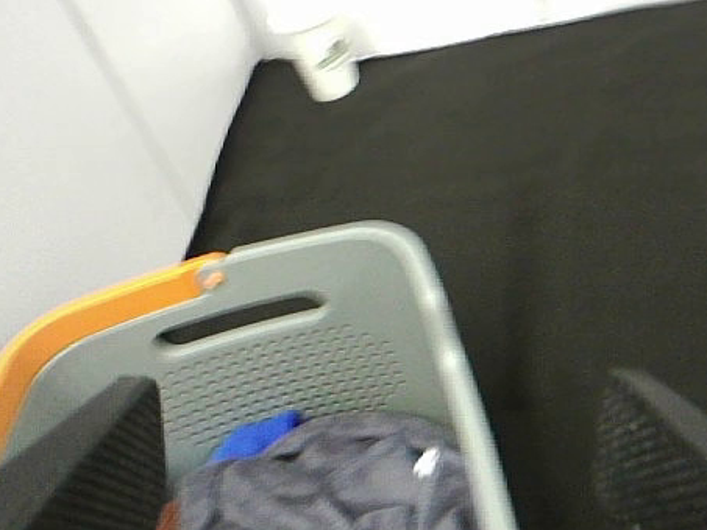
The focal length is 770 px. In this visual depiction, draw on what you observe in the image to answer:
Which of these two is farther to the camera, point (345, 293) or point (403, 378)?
point (403, 378)

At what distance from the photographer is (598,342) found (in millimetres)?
580

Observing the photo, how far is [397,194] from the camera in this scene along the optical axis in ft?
2.61

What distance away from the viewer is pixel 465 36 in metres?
1.04

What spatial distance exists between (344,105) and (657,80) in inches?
14.67

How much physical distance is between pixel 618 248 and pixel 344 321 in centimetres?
27.4

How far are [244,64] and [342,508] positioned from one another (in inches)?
28.24

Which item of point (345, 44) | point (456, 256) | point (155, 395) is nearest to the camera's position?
point (155, 395)

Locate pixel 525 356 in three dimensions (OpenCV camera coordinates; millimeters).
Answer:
(132, 70, 591)

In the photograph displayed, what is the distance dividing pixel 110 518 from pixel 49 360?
1.364 ft

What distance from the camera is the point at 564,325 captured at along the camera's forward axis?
603mm

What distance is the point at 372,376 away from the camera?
538 millimetres

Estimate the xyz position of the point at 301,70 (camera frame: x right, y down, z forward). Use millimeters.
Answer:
(-68, -255, 1003)

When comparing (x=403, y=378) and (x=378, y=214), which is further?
(x=378, y=214)

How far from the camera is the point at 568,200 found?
0.71 meters

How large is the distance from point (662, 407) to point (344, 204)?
2.326 feet

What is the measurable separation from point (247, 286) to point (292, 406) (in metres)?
0.11

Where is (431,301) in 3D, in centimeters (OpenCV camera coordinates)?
(4.1, 1.9, 39.9)

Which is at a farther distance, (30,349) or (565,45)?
(565,45)

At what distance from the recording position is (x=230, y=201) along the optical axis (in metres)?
0.87

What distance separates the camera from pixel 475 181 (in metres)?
0.77

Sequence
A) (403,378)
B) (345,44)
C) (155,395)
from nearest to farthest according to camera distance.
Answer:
(155,395) → (403,378) → (345,44)

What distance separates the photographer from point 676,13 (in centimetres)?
89.7
